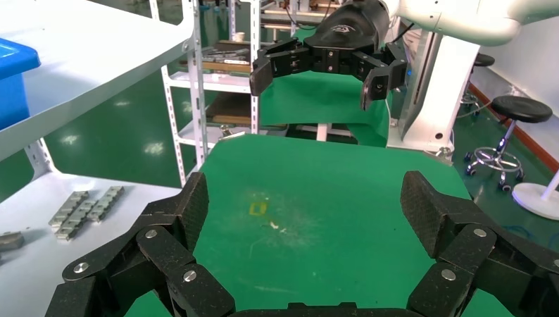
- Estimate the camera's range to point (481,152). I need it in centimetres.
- approx. 231 centimetres
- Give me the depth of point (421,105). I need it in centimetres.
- approx. 190 centimetres
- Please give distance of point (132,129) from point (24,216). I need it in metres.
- approx. 1.94 metres
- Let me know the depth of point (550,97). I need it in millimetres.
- approx. 2337 millimetres
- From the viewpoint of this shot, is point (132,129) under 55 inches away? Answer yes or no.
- no
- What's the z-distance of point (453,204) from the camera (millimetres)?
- approx. 123 millimetres
